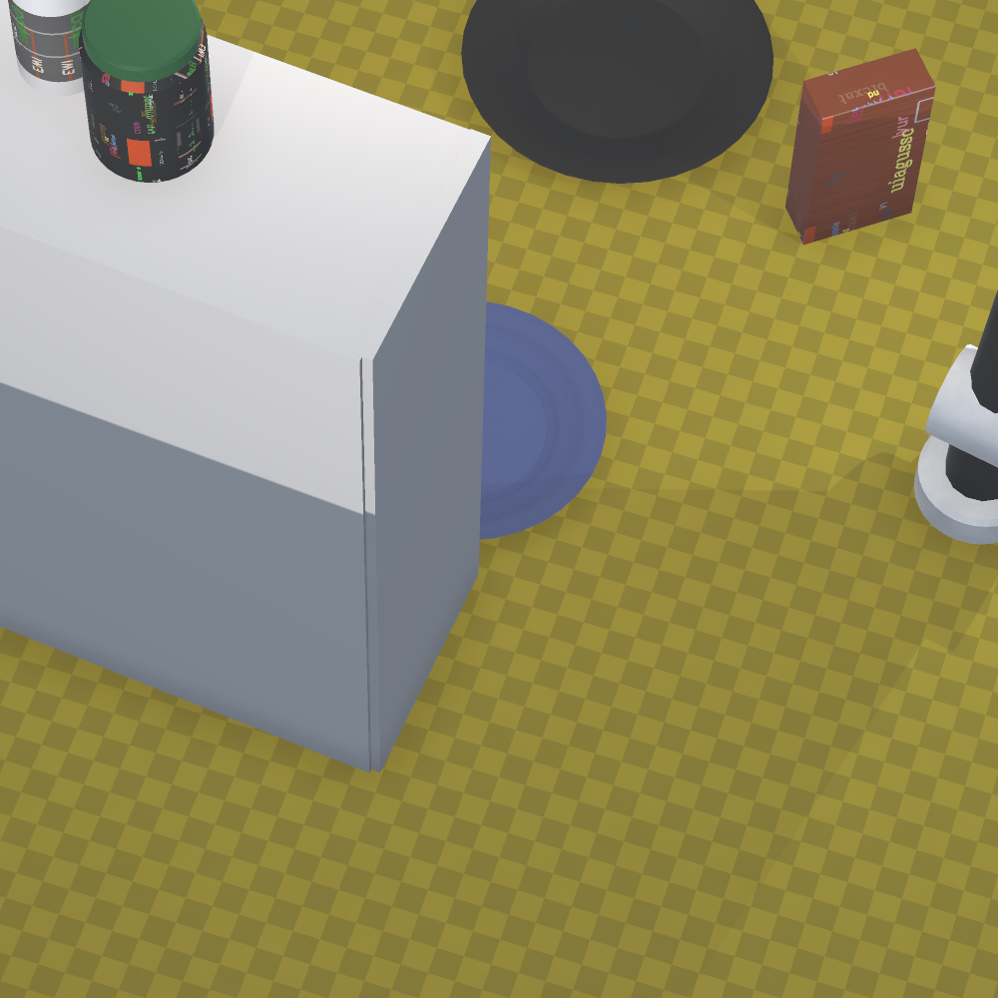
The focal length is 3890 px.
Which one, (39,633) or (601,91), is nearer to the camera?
(39,633)

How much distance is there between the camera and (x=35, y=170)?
2.436 metres

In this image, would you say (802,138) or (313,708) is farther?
(802,138)

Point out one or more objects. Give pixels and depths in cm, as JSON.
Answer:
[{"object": "jar", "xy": [147, 87], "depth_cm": 234.3}, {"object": "plate", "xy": [618, 81], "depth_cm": 317.7}]

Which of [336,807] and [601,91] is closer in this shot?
[336,807]

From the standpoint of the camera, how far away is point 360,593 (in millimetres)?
2626

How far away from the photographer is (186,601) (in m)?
2.749

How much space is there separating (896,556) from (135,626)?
587mm

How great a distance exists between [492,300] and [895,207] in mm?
332

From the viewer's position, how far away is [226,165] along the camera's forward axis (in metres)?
2.441

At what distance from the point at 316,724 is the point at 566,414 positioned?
345 millimetres

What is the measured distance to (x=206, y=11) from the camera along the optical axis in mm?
3210

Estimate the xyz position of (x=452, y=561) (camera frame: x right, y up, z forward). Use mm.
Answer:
(-34, -45, 2834)

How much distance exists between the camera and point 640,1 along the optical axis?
3.218 m

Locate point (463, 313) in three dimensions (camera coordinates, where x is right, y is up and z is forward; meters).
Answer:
(-0.023, 0.122, 2.566)

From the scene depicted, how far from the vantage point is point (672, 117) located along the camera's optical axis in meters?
3.159

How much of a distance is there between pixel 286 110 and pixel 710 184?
735mm

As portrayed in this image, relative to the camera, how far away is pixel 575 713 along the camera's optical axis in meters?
2.890
